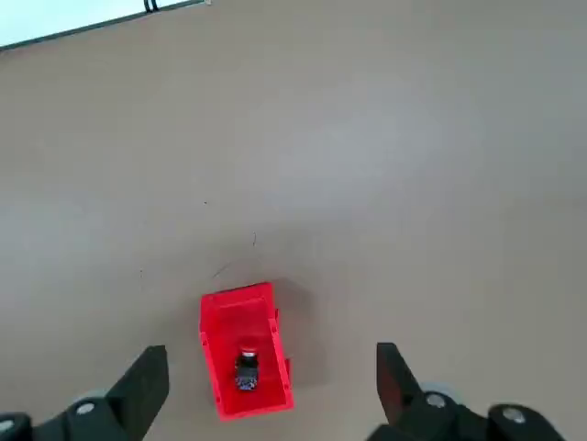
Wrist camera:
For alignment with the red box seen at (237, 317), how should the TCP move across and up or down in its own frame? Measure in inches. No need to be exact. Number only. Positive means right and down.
-3, 6
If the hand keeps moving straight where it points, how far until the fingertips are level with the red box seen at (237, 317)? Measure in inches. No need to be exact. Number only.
16
